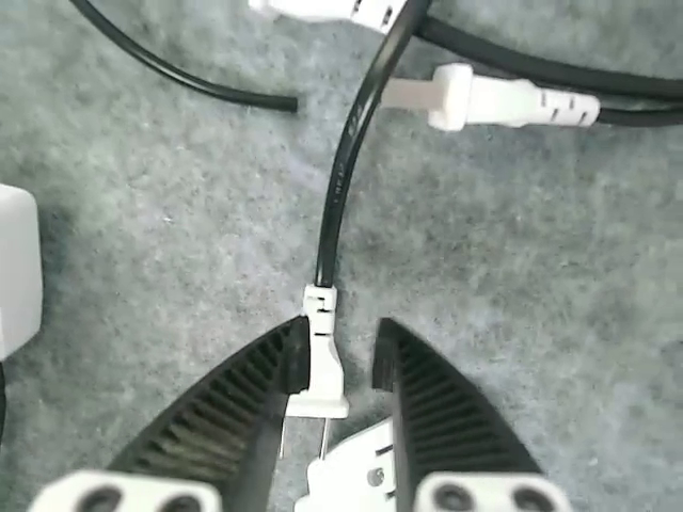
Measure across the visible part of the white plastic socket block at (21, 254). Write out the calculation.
Physical span ≈ 5.1 cm
Endpoints: (21, 189), (21, 346)
Apparent span = 346 - 189 = 157 px
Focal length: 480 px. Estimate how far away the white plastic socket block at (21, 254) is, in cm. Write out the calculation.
Distance = focal length × physical span / apparent span = 480 × 5.1 / 157 = 15.6 cm
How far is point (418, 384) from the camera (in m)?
0.10
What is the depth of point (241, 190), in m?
0.16
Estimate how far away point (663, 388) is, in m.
0.15
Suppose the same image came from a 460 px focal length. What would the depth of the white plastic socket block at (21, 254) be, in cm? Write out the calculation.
Distance = focal length × physical span / apparent span = 460 × 5.1 / 157 = 14.9 cm
